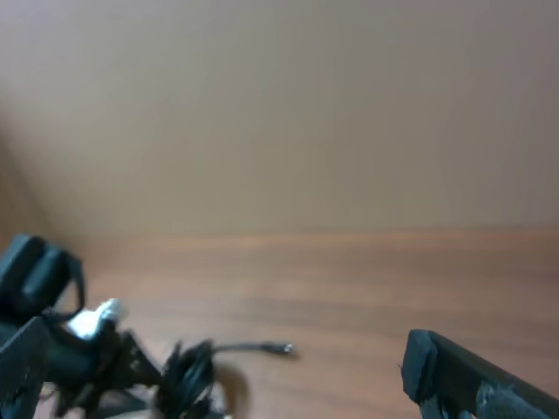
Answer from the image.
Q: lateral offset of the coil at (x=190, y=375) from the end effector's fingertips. left 49 millimeters
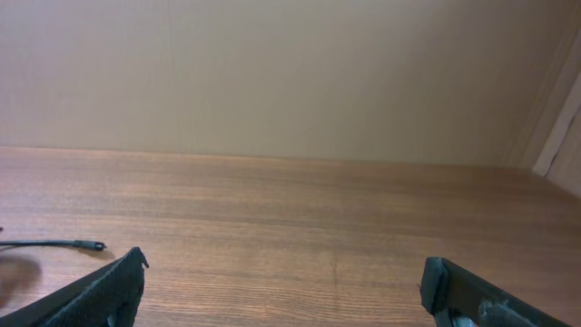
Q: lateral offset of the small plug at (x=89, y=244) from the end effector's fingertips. left 243 millimeters
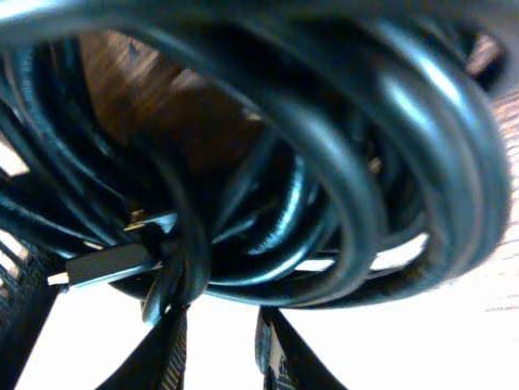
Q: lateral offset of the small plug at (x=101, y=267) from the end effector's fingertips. left 35 millimeters
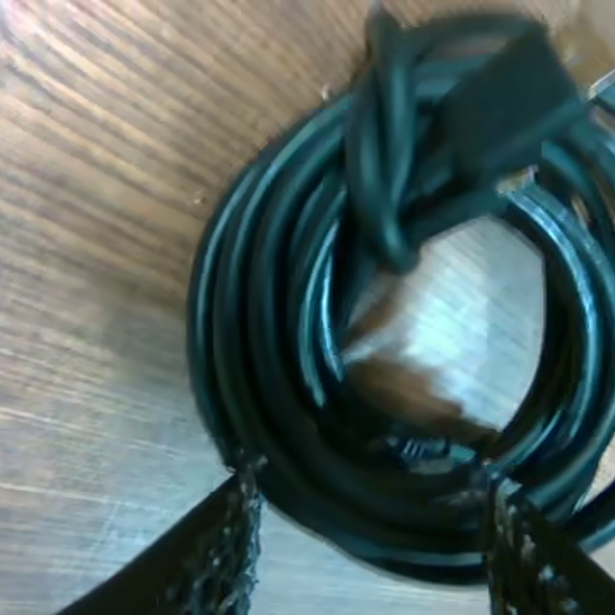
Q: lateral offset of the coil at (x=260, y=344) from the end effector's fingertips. left 22 millimeters
